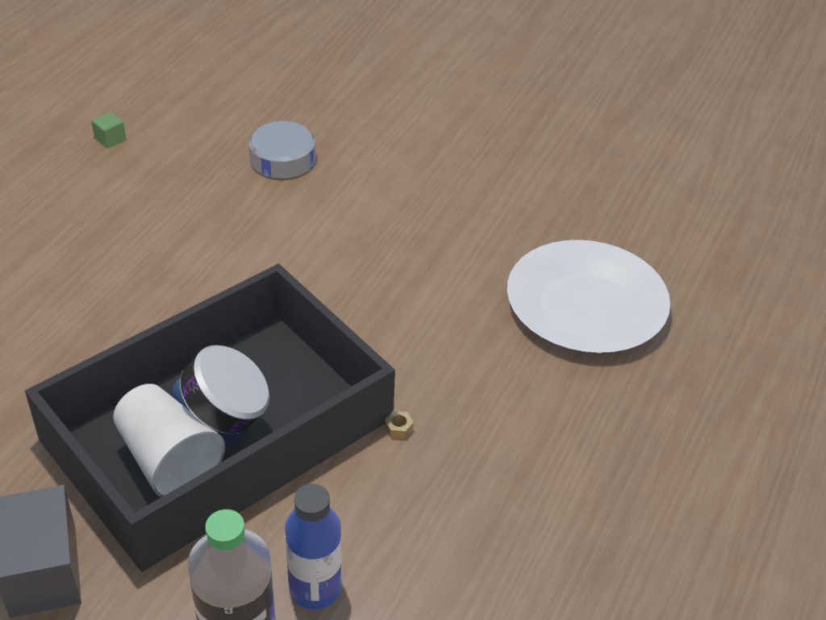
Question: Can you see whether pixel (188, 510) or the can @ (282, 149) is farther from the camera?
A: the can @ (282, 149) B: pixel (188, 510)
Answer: A

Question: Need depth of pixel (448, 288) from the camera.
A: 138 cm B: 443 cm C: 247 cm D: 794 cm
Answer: A

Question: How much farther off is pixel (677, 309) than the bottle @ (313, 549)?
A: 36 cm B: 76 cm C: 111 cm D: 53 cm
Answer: A

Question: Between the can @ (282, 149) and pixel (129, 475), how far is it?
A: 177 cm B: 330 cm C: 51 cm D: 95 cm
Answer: C

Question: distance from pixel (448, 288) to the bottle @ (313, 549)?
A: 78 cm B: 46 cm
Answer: B

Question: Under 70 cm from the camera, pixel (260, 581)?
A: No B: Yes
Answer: A

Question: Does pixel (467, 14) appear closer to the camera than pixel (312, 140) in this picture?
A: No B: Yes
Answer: A

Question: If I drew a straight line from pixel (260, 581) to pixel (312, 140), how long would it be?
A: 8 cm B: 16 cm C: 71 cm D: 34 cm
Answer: C

